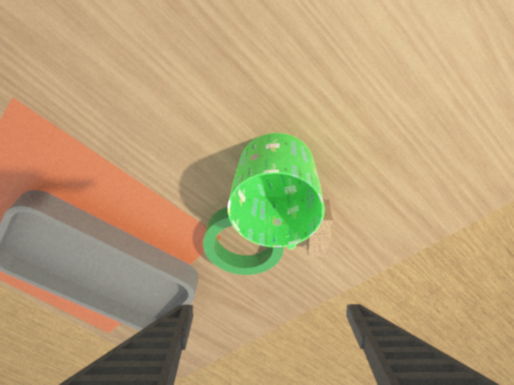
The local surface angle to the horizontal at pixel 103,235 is 90 degrees.
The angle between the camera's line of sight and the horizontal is 54 degrees.
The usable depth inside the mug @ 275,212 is 8.0cm.
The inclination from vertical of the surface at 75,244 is 90 degrees.
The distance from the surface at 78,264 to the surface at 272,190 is 30.5cm.
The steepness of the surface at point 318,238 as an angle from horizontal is 0 degrees.
